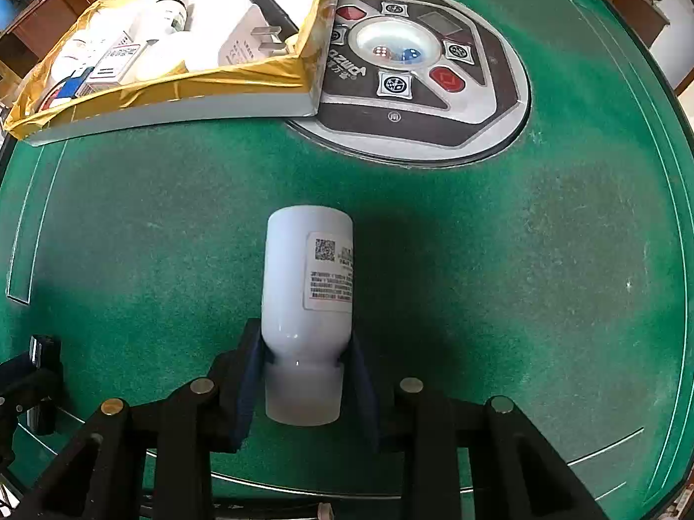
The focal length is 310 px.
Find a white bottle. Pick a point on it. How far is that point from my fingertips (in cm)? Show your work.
Where the fingertips would meet: pixel (309, 330), depth ≈ 12.9 cm
White bottle: pixel (306, 297), depth ≈ 10.1 cm
Ahead = object depth − fingertip depth = 10.1 − 12.9 = -2.8 cm
Right of the fingertips ≈ -0.1 cm
Down from the fingertips ≈ -1.9 cm
Total distance = √(ahead² + right² + down²) = √((-2.8)² + (-0.1)² + (-1.9)²) = 3.4 cm
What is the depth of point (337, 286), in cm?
10.4
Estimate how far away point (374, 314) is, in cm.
12.8
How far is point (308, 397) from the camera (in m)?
0.099
